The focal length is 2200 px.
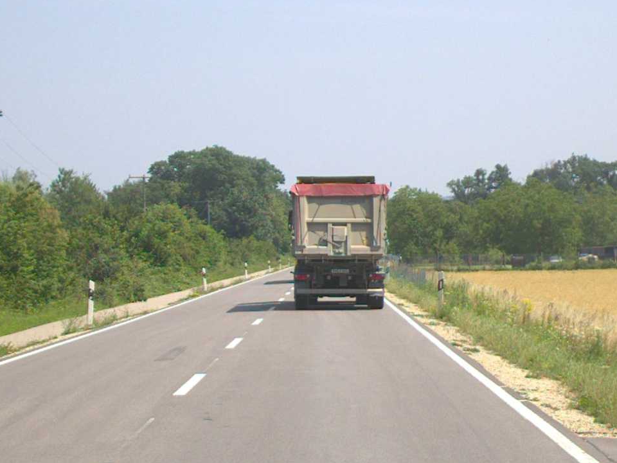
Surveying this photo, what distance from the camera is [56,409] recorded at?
2182cm

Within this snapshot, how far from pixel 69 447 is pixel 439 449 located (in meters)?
2.93

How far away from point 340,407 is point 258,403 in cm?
102

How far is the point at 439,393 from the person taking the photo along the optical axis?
23.4 m

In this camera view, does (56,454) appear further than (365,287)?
No

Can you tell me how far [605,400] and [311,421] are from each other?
3.82m

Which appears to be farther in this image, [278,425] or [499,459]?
[278,425]

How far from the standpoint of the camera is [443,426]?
1911cm

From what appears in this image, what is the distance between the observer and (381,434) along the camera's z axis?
18.3 metres

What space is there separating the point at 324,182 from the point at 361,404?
3718cm

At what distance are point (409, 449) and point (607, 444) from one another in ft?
5.33

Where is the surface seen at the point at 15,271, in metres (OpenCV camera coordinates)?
(-8.85, 1.19, 66.62)

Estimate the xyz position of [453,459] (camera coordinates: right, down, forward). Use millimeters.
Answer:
(1060, 1650, 16031)

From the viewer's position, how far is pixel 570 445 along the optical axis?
17.2 meters

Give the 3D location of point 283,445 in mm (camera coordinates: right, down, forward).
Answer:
(-199, 1662, 17231)

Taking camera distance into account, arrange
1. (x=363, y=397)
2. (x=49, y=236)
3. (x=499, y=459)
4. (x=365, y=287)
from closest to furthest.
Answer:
(x=499, y=459) < (x=363, y=397) < (x=365, y=287) < (x=49, y=236)

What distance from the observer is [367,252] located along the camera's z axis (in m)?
58.3

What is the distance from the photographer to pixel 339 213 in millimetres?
58586

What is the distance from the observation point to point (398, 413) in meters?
20.4

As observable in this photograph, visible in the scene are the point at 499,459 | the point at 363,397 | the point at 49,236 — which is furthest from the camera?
the point at 49,236

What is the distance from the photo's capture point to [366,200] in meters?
58.7

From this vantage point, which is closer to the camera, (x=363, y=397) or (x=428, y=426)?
(x=428, y=426)

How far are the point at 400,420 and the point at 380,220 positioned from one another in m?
39.1
